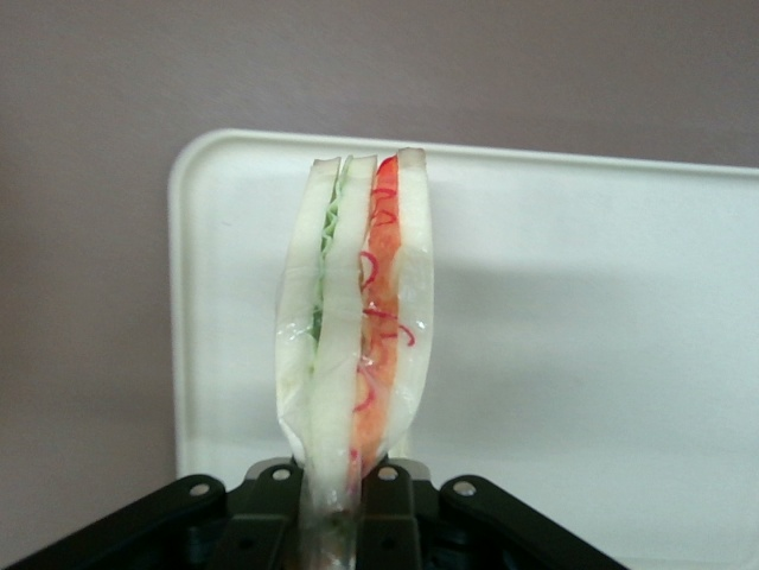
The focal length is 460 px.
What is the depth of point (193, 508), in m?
0.103
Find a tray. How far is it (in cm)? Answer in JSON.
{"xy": [569, 344], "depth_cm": 26.5}
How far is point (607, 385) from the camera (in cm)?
27.1
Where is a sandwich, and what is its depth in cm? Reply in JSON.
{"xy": [356, 321], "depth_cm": 13.9}
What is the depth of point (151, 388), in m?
0.271
